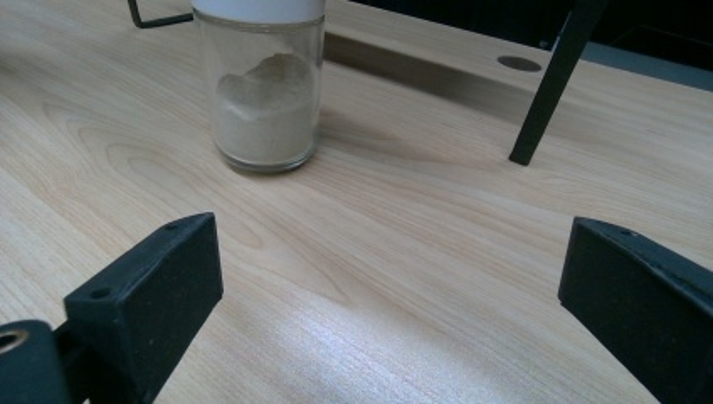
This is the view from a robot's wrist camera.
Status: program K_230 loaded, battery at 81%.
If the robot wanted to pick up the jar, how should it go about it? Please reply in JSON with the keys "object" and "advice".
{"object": "jar", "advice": "Grip the clear sides gently but firmly, keep it upright so the contents don't spill, and avoid knocking the black leg nearby."}
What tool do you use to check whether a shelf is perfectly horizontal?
A spirit level
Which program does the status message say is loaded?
K_230
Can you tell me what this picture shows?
A clear jar of pale powder stands on a light wood-grain surface near thin black legs, with two dark gripper jaws in the foreground.
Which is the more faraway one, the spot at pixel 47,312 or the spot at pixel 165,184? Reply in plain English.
Of the pair the spot at pixel 47,312 and the spot at pixel 165,184, the one farther out is the spot at pixel 165,184.
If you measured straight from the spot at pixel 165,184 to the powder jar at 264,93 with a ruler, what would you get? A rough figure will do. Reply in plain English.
In the real scene, the spot at pixel 165,184 and the powder jar at 264,93 are separated by 6 centimetres, point to point.
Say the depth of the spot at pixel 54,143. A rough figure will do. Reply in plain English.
Along the camera's viewing axis, the spot at pixel 54,143 is 18 centimetres out.
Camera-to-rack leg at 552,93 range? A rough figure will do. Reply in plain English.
In camera coordinates, the rack leg at 552,93 has a depth of 19 centimetres.
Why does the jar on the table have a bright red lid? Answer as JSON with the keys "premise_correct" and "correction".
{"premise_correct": false, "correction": "The lid isn't red; the part of it in view is white."}
